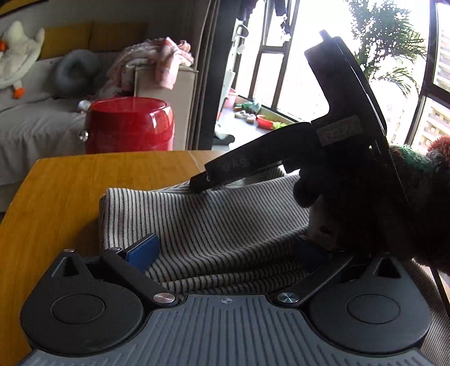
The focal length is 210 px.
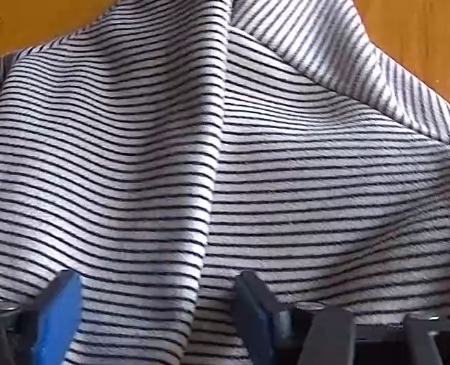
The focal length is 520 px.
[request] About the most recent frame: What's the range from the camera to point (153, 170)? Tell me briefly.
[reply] Estimated at 18.1 cm.
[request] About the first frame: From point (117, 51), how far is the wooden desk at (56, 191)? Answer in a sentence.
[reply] I get 135.3 cm.
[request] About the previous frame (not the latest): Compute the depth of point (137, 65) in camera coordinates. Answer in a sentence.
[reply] The camera is 63.7 cm from point (137, 65).
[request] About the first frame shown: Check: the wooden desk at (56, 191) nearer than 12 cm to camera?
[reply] no
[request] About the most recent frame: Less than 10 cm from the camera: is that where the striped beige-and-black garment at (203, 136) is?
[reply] no
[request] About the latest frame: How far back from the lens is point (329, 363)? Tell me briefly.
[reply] 7.6 cm, roughly.
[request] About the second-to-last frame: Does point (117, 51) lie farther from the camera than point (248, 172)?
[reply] yes
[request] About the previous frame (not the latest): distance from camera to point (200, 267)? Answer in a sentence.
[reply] I'd estimate 13.9 cm.
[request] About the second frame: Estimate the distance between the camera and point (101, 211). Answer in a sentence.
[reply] That's 17.5 cm.
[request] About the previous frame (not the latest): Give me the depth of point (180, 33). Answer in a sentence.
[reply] It's roughly 92.5 cm from the lens.
